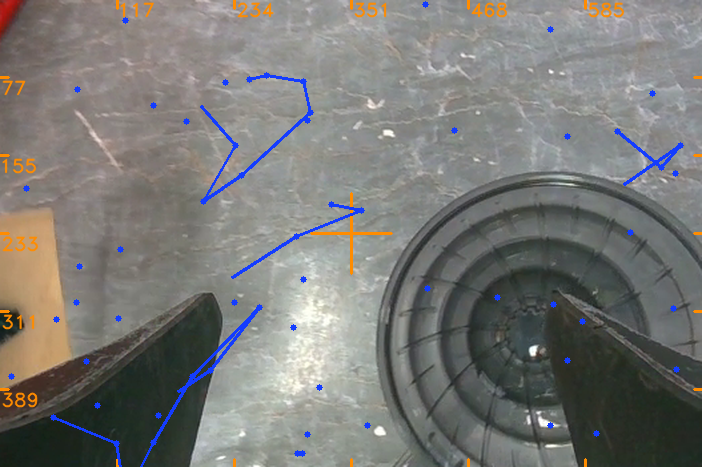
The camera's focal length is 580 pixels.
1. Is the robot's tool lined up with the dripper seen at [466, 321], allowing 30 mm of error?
No.
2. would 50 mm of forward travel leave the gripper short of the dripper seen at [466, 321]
No.
